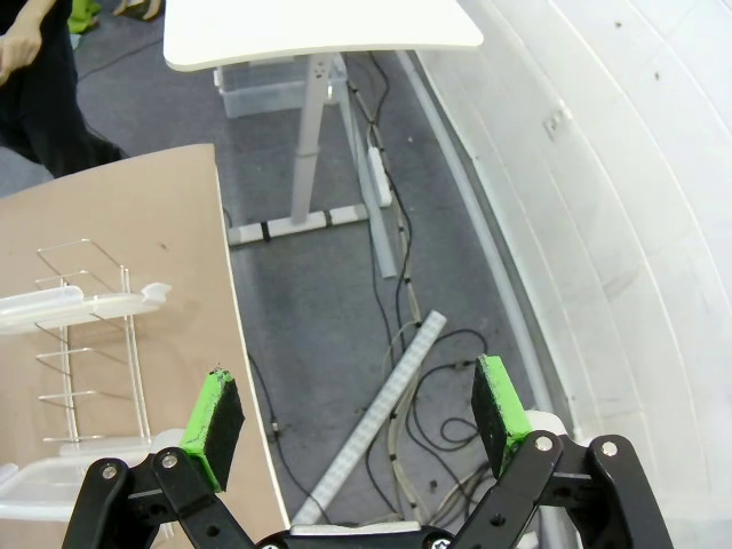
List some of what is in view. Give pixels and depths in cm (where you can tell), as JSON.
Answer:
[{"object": "lids", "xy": [80, 307], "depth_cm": 25.3}, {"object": "wire rack", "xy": [93, 344]}, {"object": "floor", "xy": [321, 297], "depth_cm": 138.9}]

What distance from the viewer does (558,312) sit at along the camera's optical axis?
1.29 metres

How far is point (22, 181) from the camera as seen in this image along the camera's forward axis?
1275 mm

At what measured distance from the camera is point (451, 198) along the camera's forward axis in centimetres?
161.6

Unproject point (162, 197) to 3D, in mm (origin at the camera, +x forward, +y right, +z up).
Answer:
(465, -251, 106)

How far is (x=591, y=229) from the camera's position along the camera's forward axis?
1.08 meters

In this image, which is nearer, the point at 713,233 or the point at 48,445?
the point at 48,445

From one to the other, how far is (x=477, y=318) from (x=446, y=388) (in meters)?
0.28

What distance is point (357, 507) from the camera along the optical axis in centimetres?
118.5

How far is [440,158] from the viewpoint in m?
1.68

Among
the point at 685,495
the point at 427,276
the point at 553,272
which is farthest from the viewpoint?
the point at 427,276

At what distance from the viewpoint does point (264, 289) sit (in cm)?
136.5

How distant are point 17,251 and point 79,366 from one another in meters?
0.19

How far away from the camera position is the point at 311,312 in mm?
1368

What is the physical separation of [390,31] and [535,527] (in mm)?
1526

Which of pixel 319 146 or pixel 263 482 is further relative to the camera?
pixel 319 146

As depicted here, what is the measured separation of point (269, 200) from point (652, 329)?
1.32m

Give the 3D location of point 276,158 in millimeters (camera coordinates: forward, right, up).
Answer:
(1553, -355, 487)
